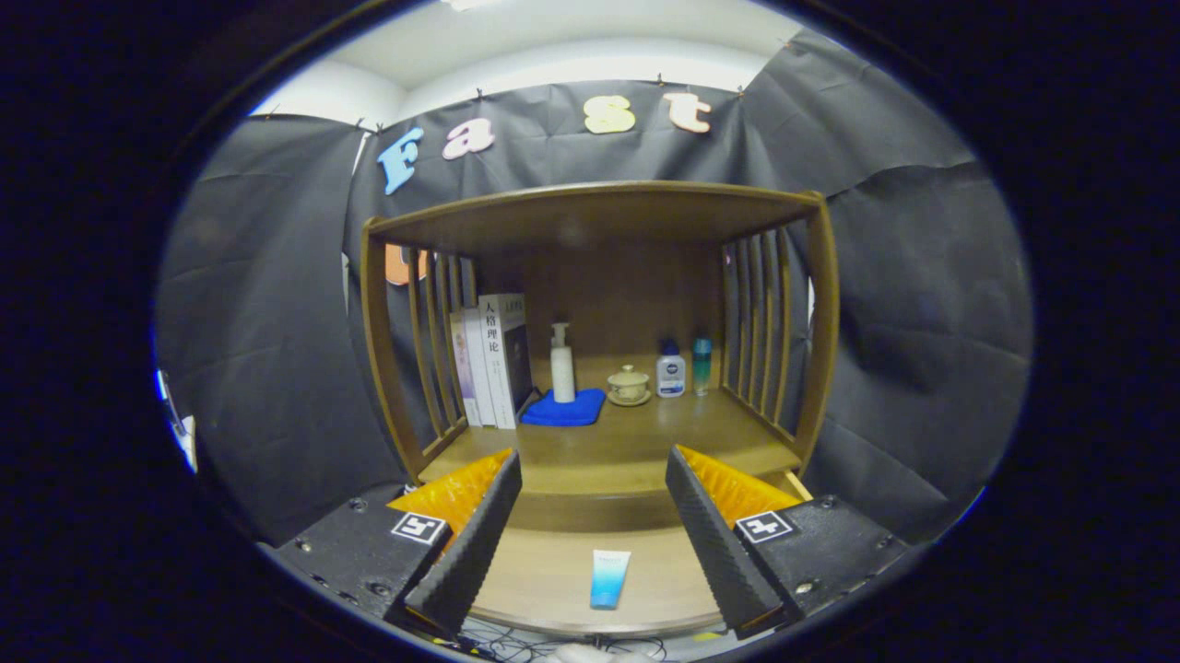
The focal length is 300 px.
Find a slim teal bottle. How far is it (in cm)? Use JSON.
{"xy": [702, 346], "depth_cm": 59.1}
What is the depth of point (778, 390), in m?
0.38
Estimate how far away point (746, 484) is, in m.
0.09
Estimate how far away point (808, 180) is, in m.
0.66
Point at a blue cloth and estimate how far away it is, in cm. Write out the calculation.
Position in the image: (550, 412)
Edge pixels: (529, 407), (601, 407)
Apparent size = 601 − 529 = 72 px
True size ≈ 13.8 cm
Distance = focal length × true size ÷ apparent size = 300 × 13.8 ÷ 72 = 57.5 cm
